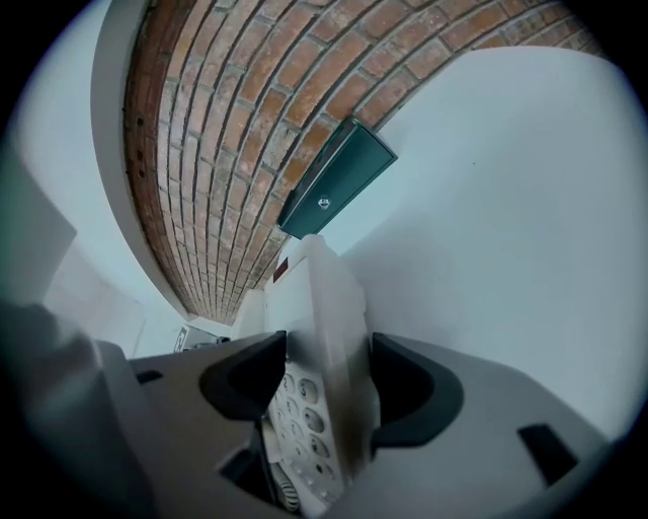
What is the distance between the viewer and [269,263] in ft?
2.203

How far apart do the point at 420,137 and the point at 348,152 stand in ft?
0.328

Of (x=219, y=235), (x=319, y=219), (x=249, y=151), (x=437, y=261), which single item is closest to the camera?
(x=437, y=261)

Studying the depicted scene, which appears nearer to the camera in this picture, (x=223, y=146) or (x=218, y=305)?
(x=223, y=146)

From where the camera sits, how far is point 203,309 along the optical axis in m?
1.508

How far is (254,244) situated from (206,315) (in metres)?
1.990

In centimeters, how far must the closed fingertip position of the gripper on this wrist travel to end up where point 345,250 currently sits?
12.7

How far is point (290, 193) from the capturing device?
0.375 meters

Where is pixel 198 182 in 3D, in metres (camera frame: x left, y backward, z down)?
(0.393, -0.363, -0.240)

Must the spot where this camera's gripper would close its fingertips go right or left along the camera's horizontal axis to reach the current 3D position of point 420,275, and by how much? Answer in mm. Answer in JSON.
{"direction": "right", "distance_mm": 83}

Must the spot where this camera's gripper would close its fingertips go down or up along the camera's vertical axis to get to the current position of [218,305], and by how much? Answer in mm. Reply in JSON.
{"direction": "down", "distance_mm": 385}

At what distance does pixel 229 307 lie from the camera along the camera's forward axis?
127.8 centimetres

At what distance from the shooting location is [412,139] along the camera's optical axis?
6.36 inches

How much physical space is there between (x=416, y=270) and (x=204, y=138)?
52.3 centimetres

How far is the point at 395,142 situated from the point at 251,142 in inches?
12.49

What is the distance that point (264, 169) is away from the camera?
1.142ft

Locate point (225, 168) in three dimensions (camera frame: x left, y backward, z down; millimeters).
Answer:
(275, -338, -251)

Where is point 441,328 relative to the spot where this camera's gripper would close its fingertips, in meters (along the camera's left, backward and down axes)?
(-0.088, 0.020, -0.005)

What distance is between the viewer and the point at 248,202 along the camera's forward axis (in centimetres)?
42.6

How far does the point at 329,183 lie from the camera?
0.710 ft

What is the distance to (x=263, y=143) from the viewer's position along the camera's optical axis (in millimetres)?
295

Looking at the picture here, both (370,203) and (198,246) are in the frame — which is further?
(198,246)

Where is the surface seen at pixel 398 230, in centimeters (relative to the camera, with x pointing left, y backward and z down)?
(-7.3, -14.4, -3.0)

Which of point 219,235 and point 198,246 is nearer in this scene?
point 219,235

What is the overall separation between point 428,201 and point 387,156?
3.78 inches

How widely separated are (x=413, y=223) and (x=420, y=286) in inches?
2.35

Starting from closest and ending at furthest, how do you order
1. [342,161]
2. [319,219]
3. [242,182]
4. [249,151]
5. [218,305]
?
1. [342,161]
2. [319,219]
3. [249,151]
4. [242,182]
5. [218,305]
